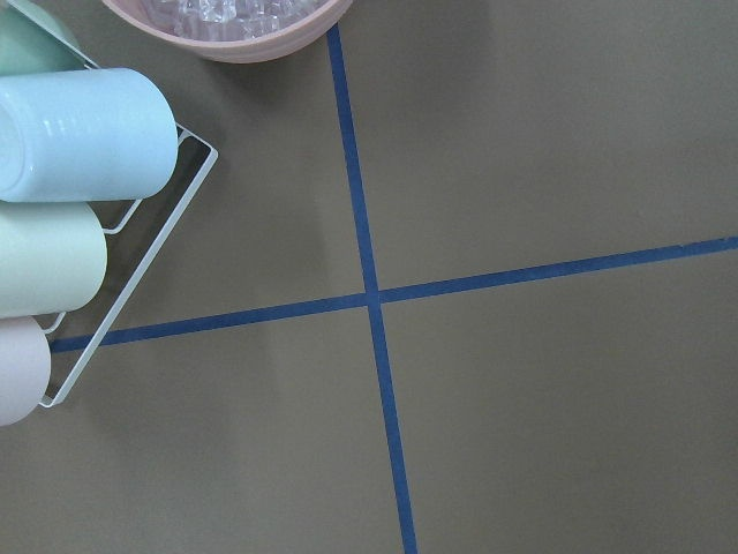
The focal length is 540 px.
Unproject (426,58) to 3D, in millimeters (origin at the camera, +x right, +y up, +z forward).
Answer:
(40, 158, 383)

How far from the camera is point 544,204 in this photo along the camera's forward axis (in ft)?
1.27

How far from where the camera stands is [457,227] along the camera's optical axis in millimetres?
388

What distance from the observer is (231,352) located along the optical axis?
39.4 cm

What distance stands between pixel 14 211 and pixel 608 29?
0.39 meters

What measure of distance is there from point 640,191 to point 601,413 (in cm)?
16.5

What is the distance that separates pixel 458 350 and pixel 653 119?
21.7cm

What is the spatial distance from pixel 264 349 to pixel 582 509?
26.5 centimetres

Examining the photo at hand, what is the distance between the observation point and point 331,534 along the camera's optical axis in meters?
0.40

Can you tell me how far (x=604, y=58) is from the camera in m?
0.38

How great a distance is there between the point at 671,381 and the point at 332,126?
1.017 ft

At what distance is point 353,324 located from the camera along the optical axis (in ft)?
1.29

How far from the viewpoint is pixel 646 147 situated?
0.39 m

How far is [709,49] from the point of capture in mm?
381

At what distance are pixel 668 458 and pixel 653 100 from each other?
262mm

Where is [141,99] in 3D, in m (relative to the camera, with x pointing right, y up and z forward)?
(-0.121, 0.095, 0.283)

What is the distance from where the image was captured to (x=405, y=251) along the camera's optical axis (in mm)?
389

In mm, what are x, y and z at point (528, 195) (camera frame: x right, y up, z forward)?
(115, 61, 387)
